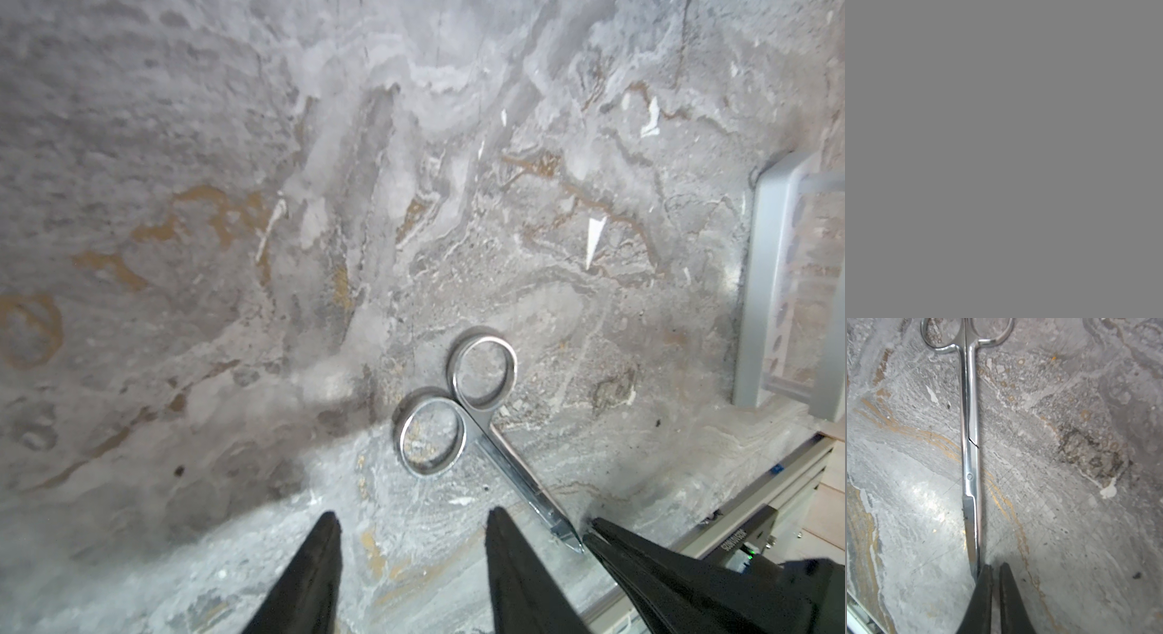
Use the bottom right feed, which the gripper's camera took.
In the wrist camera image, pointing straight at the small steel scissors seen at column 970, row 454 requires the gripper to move up.
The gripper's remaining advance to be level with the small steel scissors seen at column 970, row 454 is 33 millimetres.
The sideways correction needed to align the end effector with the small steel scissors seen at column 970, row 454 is 13 millimetres left.
